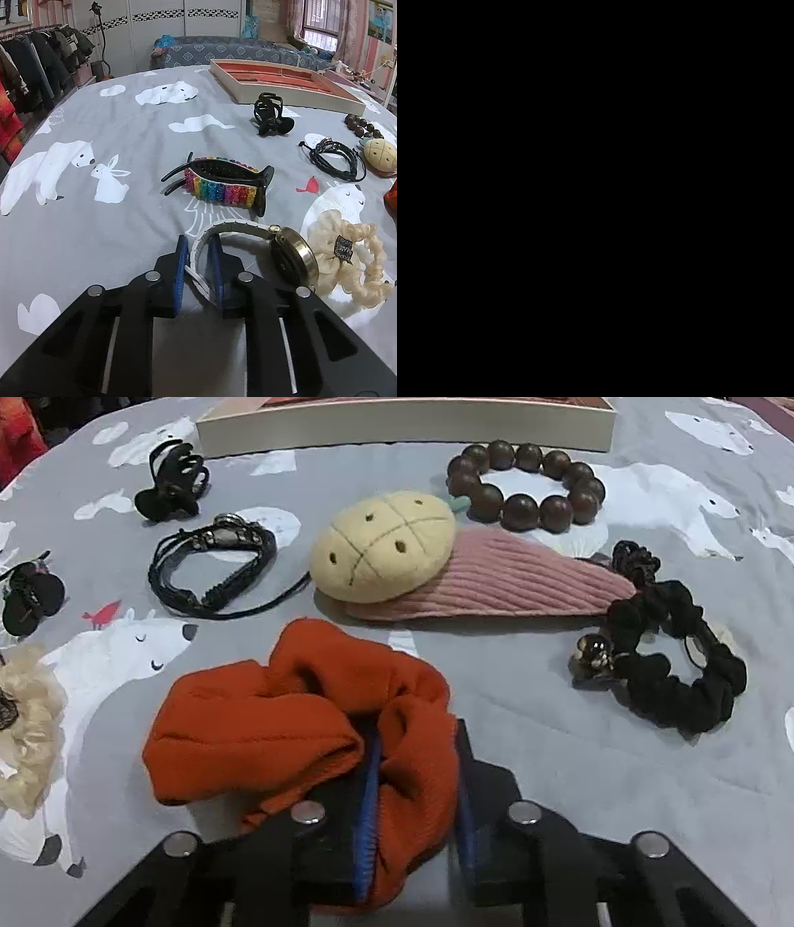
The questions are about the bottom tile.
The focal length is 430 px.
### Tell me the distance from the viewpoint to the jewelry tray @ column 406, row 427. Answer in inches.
11.4

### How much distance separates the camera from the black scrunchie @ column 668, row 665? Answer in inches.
5.1

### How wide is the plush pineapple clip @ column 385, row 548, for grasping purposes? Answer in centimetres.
6.0

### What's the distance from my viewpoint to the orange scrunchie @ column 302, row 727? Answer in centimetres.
9.6

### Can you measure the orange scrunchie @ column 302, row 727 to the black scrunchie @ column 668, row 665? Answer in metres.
0.121

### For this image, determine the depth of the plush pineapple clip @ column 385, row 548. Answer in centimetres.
14.5

